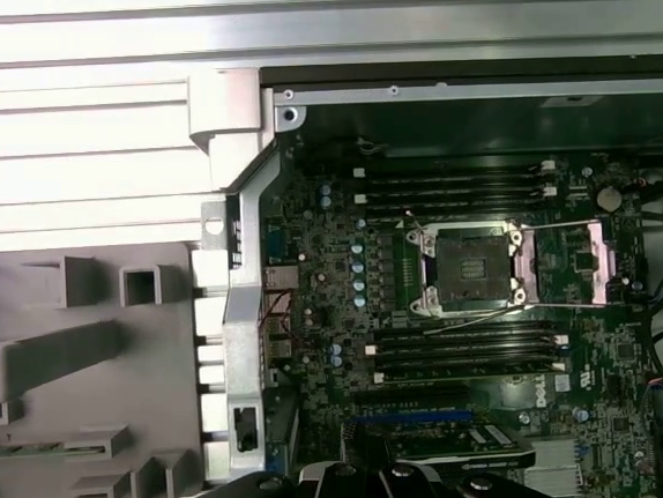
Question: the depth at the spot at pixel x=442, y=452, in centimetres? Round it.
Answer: 29 cm

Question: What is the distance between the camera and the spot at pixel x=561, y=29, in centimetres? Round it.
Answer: 39 cm

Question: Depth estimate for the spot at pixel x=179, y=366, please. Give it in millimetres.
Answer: 371 mm

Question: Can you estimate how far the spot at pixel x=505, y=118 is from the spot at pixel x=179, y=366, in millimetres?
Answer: 302 mm

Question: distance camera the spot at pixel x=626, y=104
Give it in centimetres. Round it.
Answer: 24 cm

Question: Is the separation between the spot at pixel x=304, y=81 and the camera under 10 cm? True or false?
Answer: False

